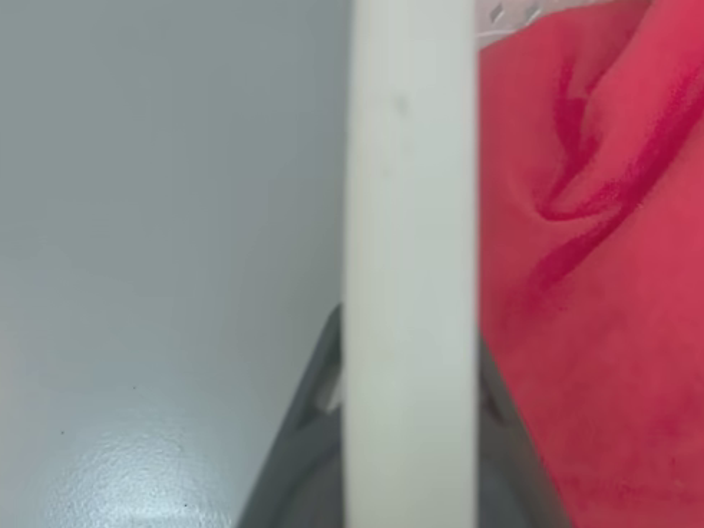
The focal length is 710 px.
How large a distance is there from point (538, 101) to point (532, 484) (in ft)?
0.38

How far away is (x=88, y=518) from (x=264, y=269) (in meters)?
0.08

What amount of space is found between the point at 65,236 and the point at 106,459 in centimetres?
6.3

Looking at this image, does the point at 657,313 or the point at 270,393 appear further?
the point at 270,393

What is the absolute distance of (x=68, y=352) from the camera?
0.657 feet

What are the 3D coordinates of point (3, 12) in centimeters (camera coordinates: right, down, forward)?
(-10.1, -7.3, 20.2)

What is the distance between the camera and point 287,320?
205 millimetres

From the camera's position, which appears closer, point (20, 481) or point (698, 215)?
point (698, 215)

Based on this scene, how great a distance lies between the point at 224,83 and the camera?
0.680 feet

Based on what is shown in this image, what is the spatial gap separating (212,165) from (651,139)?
122 millimetres

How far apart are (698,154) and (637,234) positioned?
0.072 ft

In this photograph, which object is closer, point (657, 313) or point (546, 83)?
point (657, 313)

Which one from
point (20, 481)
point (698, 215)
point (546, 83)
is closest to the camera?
point (698, 215)

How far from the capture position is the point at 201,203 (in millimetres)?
205

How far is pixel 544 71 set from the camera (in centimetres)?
16.3

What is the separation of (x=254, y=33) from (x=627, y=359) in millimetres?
142

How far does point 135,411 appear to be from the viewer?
20.1 cm

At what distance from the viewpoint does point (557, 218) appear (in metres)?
0.15

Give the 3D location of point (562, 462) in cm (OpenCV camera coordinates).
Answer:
(4.5, 4.3, 14.8)

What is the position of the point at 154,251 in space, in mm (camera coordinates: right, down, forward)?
(-57, -4, 204)

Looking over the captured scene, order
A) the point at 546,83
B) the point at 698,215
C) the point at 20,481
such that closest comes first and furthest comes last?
the point at 698,215 < the point at 546,83 < the point at 20,481

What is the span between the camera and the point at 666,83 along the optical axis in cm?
14.6

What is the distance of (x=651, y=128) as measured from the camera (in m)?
0.15
